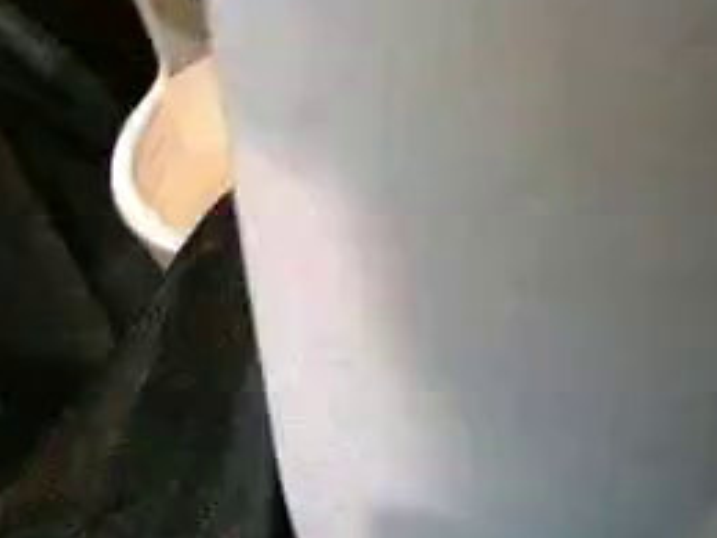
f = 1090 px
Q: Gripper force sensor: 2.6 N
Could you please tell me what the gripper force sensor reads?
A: The gripper force sensor reads 2.6 N.
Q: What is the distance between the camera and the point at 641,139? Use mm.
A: 45 millimeters
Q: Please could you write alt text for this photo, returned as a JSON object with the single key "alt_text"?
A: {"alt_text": "Blurry close-up of a pale grey surface beside dark material, with a curved white edge around a peach-coloured patch."}
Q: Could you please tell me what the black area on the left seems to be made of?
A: It seems to be made of dark fabric, though the blur makes it hard to be certain.
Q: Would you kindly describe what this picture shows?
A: It is a blurry close-up in which a smooth, pale grey surface fills most of the right side, with dark, cloth-like material on the left and a curved white rim around a peach-coloured area near the upper left.
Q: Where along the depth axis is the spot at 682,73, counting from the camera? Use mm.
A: 43 millimeters
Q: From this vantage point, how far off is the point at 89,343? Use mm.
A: 214 millimeters
